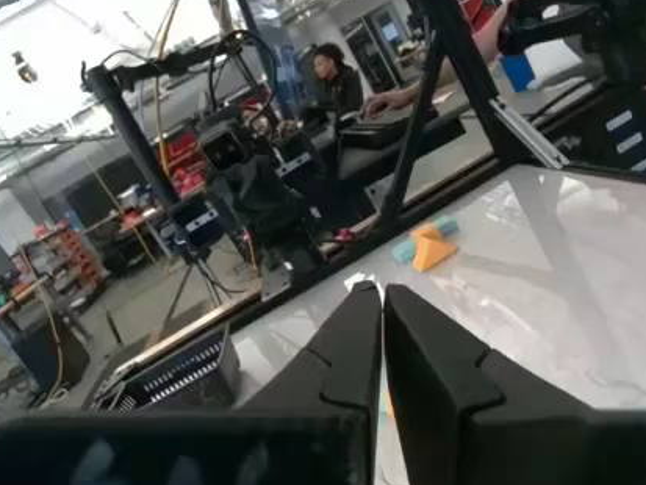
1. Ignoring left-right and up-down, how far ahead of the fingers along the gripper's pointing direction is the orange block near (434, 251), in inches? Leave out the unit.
14.9
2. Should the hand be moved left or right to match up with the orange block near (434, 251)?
right
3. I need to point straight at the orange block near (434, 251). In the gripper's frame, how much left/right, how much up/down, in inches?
3.5 to the right, 6.1 down
